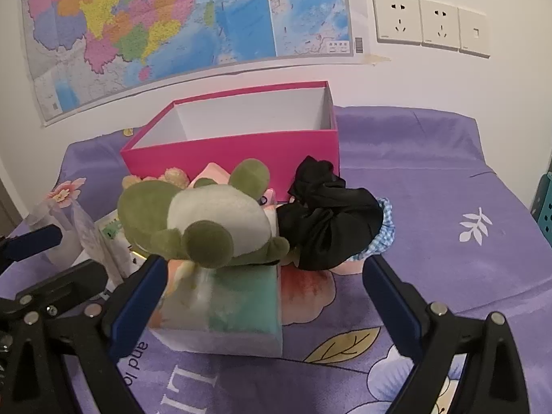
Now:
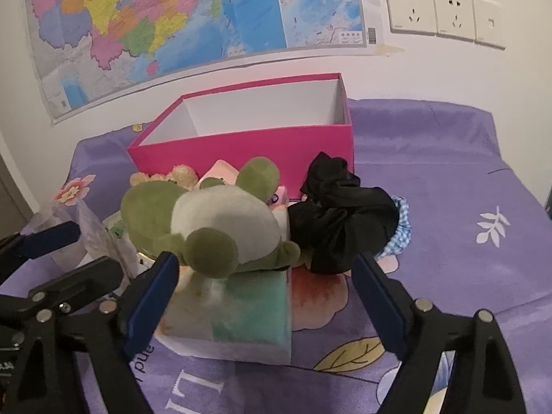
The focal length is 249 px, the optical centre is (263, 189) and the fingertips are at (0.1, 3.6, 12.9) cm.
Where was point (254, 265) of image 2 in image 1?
[246, 258]
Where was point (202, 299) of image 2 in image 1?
[197, 292]
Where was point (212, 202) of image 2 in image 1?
[207, 199]
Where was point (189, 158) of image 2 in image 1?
[180, 162]
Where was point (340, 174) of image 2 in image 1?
[326, 177]
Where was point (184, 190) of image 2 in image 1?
[179, 189]
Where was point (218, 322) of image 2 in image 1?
[213, 313]
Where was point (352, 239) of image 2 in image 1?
[338, 237]
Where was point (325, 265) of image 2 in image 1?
[312, 262]
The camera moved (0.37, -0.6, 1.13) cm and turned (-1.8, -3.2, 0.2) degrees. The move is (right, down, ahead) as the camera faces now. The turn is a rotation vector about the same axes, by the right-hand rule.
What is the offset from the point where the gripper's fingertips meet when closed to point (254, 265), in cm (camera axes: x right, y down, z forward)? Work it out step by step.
Match in image 1: (246, 258)
Lens distortion: small
Corrected for the turn = (246, 258) rotated by (1.8, 3.2, -0.2) degrees = (260, 250)
Parallax in y = 250 - 265 = -15 px
Pixels from centre = 250 - 189 = 61 px
Depth = (focal length * move down - pixels from centre * move ahead) / parallax = (249 * (-0.6) - 61 * 1.13) / (-15) = (-149.4 - 68.93) / (-15) = -218.33 / (-15) = 14.6 cm
Right of the camera: about -0.6 cm
Down from the camera: about 4.6 cm
From the fingertips = (right, down, depth) - fingertips = (-0.6, 4.6, 14.6) - (0.1, 3.6, 12.9) = (-0.7, 1.0, 1.7) cm
Would the fingertips close on that exact spot? maybe
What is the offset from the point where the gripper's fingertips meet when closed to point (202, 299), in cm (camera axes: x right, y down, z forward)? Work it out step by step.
Match in image 1: (197, 292)
Lens distortion: large, but it mostly cancels out here
Corrected for the turn = (197, 292) rotated by (1.8, 3.2, -0.2) degrees = (213, 282)
Parallax in y = 282 - 299 = -17 px
Pixels from centre = 282 - 189 = 93 px
Depth = (focal length * move down - pixels from centre * move ahead) / parallax = (249 * (-0.6) - 93 * 1.13) / (-17) = (-149.4 - 105.09) / (-17) = -254.49 / (-17) = 15.0 cm
Right of the camera: about -4.1 cm
Down from the camera: about 7.3 cm
From the fingertips = (right, down, depth) - fingertips = (-4.1, 7.3, 15.0) - (0.1, 3.6, 12.9) = (-4.2, 3.7, 2.1) cm
Would the fingertips close on that exact spot? no
